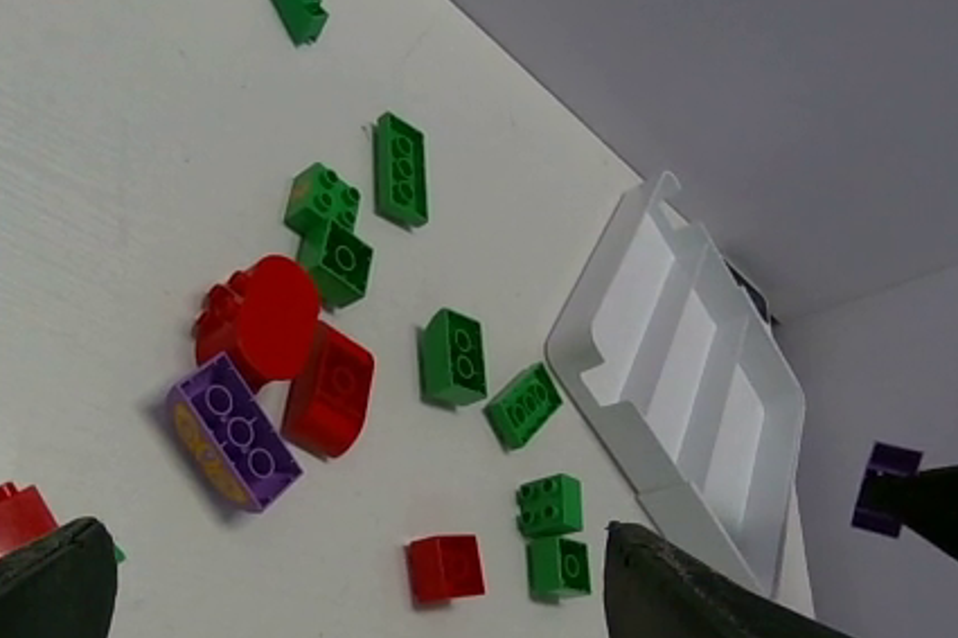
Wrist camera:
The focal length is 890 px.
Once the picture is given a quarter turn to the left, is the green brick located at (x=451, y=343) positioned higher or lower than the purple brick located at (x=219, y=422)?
higher
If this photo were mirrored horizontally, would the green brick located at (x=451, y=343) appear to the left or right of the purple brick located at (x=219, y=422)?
left
